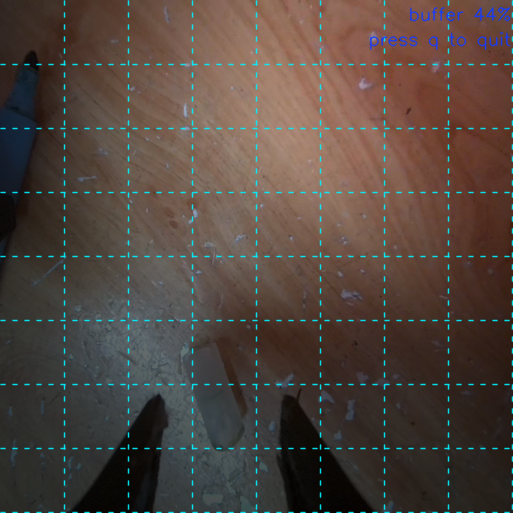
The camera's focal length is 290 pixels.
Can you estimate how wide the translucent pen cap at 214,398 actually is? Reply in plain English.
Approximately 0.016 meters.
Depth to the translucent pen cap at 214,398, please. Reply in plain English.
0.125 meters, roughly.
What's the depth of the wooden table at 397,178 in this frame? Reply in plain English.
Somewhere near 0.118 meters.
